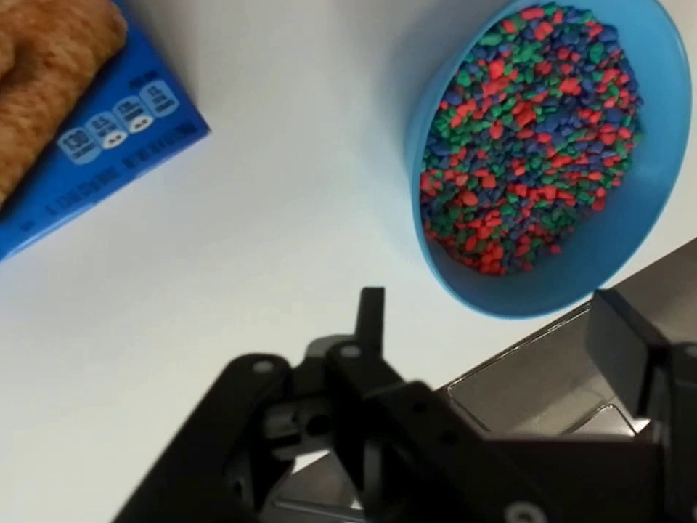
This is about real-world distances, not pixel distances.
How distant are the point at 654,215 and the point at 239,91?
9.97 inches

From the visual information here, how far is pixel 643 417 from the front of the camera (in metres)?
0.13

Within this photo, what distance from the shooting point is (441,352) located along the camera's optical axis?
1.211 ft

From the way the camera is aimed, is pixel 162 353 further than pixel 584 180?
No

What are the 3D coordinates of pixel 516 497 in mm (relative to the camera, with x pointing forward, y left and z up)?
(70, -23, -32)

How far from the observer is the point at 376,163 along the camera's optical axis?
0.965 ft

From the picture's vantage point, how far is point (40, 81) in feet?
0.63

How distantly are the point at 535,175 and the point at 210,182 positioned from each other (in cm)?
19.4

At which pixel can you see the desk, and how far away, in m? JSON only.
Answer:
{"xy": [268, 262], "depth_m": 0.295}

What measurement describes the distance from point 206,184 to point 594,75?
22.7 cm

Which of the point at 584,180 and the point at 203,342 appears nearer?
the point at 203,342

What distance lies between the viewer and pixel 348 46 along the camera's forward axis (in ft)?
0.86

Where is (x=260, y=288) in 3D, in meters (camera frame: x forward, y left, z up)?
(0.299, 0.048, -0.015)

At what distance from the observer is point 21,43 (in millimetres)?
186

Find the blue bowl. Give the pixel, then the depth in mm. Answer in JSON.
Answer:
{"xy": [660, 99], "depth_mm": 301}

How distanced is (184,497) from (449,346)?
0.30 m

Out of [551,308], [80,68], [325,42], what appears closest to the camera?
[80,68]

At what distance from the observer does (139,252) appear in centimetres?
26.8

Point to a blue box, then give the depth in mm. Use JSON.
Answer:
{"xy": [51, 123], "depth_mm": 197}

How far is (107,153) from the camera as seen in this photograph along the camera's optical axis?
0.21 m
